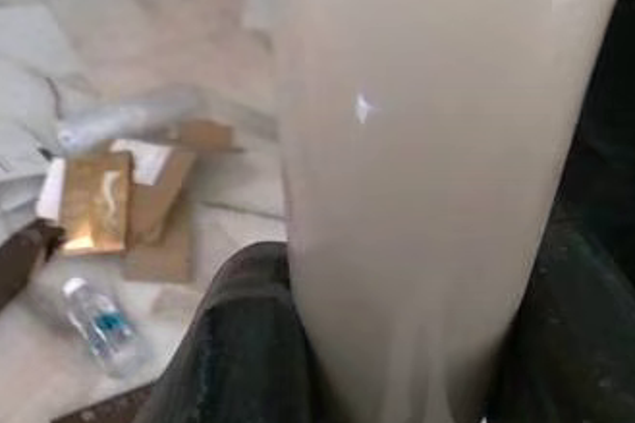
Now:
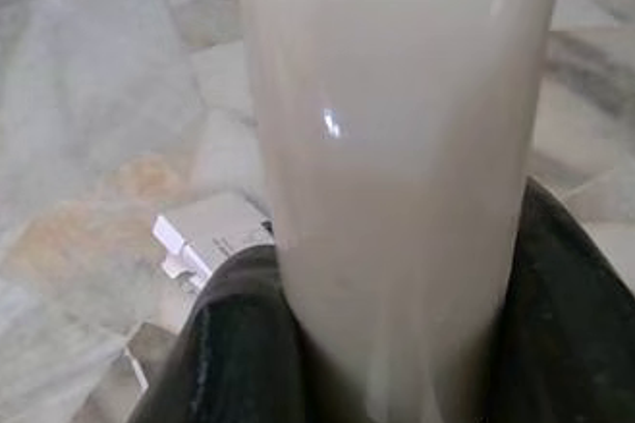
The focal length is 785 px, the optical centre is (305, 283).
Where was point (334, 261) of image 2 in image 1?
moved
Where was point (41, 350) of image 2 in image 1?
out of view
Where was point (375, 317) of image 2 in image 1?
moved
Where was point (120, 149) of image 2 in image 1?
out of view
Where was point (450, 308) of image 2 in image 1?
moved
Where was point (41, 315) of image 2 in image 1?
out of view
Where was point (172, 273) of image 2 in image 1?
out of view
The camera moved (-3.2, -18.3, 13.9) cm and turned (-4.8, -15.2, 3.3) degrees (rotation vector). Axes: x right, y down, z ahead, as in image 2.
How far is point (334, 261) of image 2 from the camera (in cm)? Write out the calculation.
Match in image 1: it moved, so can't triangulate
Estimated depth ≈ 6.4 cm
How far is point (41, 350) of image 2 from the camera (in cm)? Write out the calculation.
Match in image 1: out of view, so can't triangulate
Estimated depth ≈ 91.6 cm
